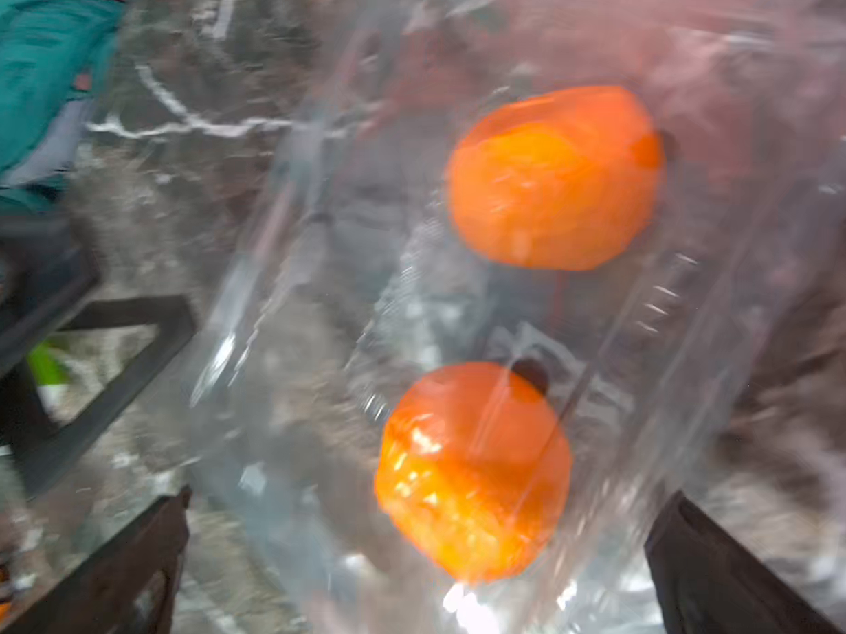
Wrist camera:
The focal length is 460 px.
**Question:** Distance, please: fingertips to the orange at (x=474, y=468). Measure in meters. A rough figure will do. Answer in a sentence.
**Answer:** Measured at the fingertips, my distance to the orange at (x=474, y=468) is 0.04 meters.

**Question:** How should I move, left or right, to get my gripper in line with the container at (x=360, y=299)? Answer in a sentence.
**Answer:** To line up with the container at (x=360, y=299), the gripper must shift left.

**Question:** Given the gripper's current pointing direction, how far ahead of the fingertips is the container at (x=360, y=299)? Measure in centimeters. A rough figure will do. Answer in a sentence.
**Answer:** The forward offset of the container at (x=360, y=299) from the gripper's fingertips along the tool axis is 11 centimeters.

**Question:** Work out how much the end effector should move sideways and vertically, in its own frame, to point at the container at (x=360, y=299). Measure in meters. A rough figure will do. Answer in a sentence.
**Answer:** Aligning the claw with the container at (x=360, y=299) in the tool frame takes 0.03 meters to the left and 0.02 meters down.

